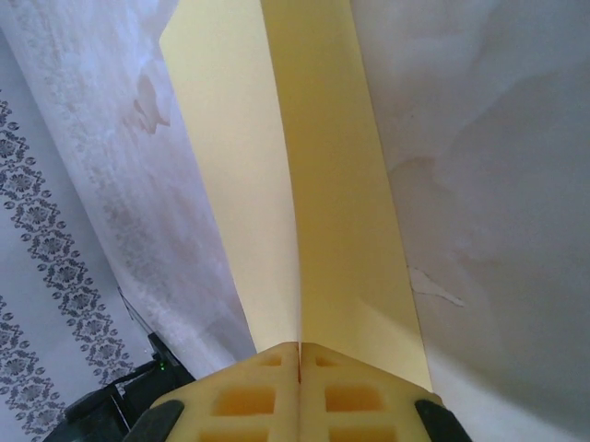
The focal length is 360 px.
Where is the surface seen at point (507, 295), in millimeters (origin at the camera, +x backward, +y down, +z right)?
(-70, 14, 41)

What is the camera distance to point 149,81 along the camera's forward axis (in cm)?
16.9

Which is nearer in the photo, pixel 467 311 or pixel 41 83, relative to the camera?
pixel 467 311

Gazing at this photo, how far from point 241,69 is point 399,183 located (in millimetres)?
50

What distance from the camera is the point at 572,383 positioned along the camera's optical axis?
0.220 feet

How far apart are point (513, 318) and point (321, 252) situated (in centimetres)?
4.3

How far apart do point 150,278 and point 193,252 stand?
187 millimetres

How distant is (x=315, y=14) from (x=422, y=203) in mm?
46

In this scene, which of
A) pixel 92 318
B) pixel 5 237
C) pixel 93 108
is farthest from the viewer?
pixel 92 318

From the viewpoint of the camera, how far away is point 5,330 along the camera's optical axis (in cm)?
61.8

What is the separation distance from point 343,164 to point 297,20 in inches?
1.26

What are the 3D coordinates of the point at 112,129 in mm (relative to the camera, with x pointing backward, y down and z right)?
(-261, -69, -133)

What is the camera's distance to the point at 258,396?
7.1cm

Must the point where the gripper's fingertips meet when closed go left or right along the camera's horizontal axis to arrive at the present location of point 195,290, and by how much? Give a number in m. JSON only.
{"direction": "left", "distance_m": 0.070}

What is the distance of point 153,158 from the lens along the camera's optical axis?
211 millimetres

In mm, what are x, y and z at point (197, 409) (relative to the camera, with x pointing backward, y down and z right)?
(-61, 31, -17)

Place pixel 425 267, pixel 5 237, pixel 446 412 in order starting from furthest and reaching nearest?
pixel 5 237, pixel 425 267, pixel 446 412

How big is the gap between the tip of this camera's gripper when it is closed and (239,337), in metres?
0.133

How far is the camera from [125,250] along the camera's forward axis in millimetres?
438

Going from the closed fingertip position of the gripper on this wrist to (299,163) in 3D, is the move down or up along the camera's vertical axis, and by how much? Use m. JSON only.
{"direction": "up", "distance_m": 0.050}

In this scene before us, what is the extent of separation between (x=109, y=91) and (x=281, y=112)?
194mm

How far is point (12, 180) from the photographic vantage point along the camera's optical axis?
1.967ft

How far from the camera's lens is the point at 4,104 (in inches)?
22.88

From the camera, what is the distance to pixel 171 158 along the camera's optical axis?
7.31 inches

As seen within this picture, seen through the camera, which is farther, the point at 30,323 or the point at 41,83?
the point at 30,323

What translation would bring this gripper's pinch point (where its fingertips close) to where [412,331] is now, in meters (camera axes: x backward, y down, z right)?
(-0.001, -0.007, 0.030)

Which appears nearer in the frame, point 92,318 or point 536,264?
point 536,264
